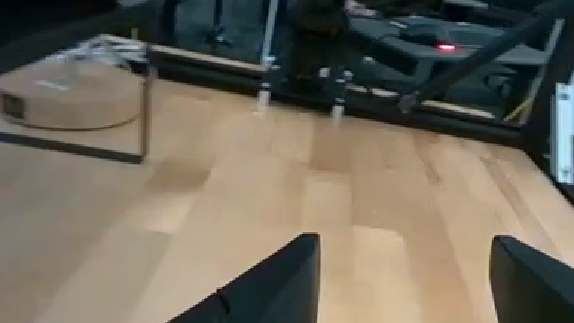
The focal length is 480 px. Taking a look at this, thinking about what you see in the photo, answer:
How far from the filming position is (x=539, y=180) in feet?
2.012

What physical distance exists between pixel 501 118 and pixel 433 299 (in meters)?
0.494

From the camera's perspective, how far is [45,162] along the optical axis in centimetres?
46.2

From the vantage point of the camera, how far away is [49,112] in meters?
0.522

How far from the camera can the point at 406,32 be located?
3.314 ft

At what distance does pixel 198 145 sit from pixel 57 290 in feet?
0.827

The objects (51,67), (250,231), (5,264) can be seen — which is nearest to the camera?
(5,264)

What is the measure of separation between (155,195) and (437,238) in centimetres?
25.8

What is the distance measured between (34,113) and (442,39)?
79.5 centimetres

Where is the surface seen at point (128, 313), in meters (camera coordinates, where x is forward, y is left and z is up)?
(0.308, 0.095, -0.093)

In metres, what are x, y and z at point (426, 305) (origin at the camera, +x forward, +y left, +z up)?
(0.349, -0.105, -0.108)

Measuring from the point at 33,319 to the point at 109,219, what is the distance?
111mm

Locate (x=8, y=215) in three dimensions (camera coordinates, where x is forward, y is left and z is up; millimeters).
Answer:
(383, 201, -39)

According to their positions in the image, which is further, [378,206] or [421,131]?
[421,131]

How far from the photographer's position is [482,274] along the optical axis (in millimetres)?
395

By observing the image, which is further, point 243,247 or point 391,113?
point 391,113

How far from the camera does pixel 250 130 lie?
61.2cm

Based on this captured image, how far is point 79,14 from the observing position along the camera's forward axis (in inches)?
12.56

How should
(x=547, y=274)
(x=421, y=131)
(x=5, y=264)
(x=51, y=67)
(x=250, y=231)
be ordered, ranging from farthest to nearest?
1. (x=421, y=131)
2. (x=51, y=67)
3. (x=250, y=231)
4. (x=5, y=264)
5. (x=547, y=274)

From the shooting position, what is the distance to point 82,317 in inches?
11.83

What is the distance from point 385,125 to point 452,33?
0.479 meters

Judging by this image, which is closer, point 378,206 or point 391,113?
point 378,206

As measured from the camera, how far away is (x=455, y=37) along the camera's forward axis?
3.443ft
